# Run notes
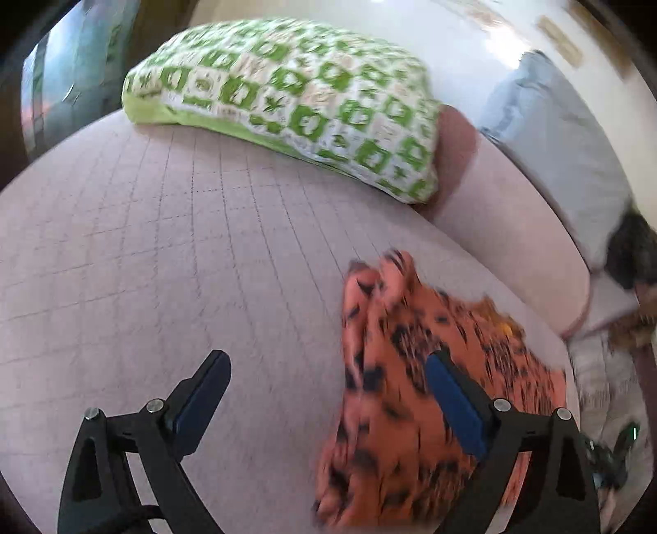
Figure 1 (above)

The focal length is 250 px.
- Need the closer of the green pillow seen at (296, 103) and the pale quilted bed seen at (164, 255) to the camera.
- The pale quilted bed.
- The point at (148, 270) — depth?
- About 17.1 cm.
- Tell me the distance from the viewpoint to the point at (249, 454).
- About 13.4 cm.
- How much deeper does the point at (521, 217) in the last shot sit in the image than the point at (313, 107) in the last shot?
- About 17.7 cm.
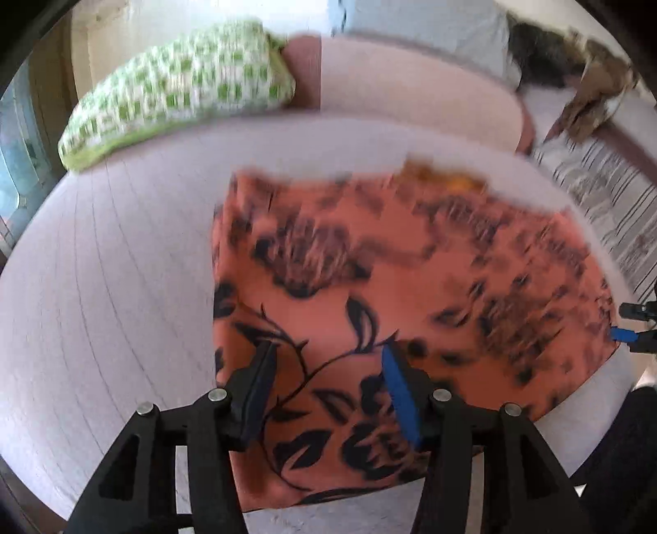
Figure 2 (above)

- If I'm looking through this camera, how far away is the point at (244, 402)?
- About 7.4 cm.
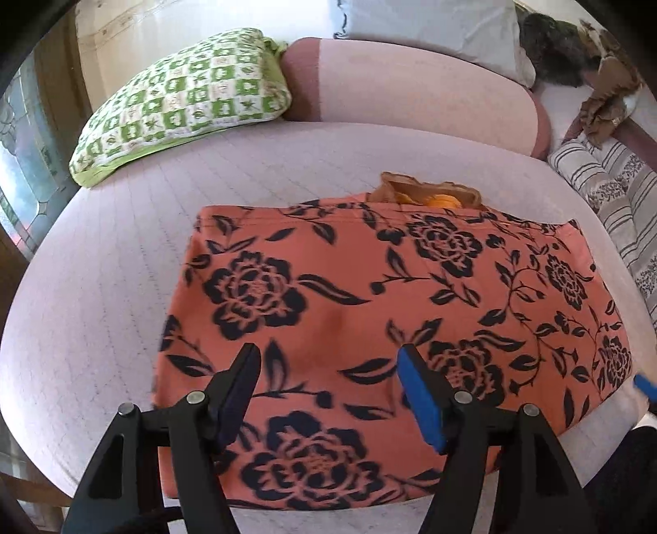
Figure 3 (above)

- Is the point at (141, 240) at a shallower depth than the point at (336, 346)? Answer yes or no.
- No.
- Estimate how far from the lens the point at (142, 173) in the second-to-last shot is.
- About 27.1 cm.
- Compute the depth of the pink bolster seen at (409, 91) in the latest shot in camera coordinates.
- About 44.7 cm.
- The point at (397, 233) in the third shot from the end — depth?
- About 38.6 cm.
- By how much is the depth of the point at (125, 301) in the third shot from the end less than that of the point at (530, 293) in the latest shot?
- 3.5 cm.
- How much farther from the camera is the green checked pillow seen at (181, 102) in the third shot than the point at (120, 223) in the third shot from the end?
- 15.0 cm.
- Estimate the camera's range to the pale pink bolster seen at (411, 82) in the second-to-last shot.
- About 45.2 cm.
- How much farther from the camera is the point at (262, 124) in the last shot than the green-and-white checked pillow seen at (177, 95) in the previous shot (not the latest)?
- 16.8 cm.
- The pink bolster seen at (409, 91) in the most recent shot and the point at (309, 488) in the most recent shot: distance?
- About 68.3 cm.
